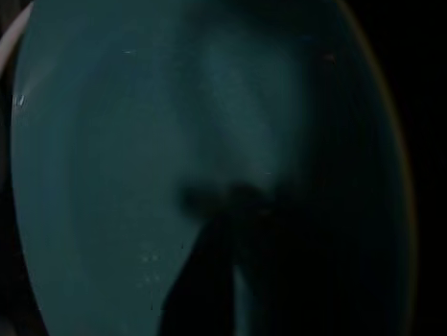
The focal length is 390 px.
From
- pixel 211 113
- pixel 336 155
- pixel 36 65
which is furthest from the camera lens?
pixel 36 65

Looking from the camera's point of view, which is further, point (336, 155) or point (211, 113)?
point (211, 113)

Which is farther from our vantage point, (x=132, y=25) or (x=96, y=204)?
(x=96, y=204)

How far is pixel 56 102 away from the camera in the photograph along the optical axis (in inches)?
6.41

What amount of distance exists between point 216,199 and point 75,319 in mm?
102

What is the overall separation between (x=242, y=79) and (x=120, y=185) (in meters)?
0.075

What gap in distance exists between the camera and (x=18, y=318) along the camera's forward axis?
35.2 centimetres

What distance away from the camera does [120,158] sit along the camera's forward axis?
0.502 ft

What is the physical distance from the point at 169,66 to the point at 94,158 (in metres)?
0.061

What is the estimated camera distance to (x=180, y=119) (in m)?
0.127

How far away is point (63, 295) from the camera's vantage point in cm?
17.6

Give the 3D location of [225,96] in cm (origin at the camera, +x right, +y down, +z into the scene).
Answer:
(0.0, -2.1, 11.2)

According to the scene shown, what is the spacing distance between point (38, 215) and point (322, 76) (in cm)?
15.9

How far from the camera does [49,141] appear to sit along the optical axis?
0.176 metres

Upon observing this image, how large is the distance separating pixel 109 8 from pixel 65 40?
0.028 m

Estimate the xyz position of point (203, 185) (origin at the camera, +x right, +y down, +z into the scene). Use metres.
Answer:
(-0.007, 0.006, 0.125)

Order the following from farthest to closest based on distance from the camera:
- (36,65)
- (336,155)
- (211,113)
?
(36,65) → (211,113) → (336,155)

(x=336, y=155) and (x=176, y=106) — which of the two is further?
(x=176, y=106)

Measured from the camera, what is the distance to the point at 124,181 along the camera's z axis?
0.154m

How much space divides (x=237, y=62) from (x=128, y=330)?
121mm

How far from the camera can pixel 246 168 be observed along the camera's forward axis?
11.1 centimetres

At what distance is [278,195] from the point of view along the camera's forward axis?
102mm

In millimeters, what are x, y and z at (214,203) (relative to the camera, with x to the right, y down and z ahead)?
(-3, 11, 122)
